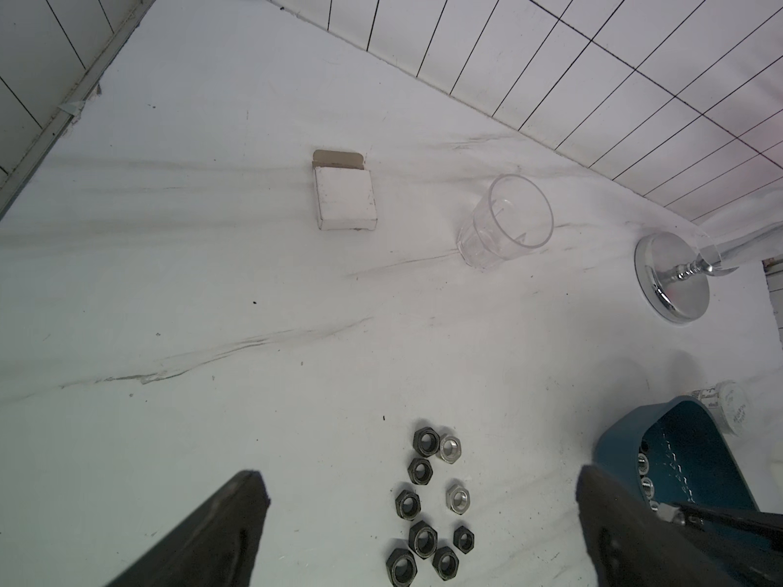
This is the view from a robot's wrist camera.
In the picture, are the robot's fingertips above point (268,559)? Yes.
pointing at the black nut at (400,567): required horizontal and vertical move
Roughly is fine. The end effector points straight at the black nut at (400,567) after shifting 1 centimetre to the left and 25 centimetres down.
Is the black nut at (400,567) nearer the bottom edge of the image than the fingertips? Yes.
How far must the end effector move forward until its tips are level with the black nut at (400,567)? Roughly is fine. In the pointing direction, the distance still to close between the jaws and the black nut at (400,567) is 10 centimetres.
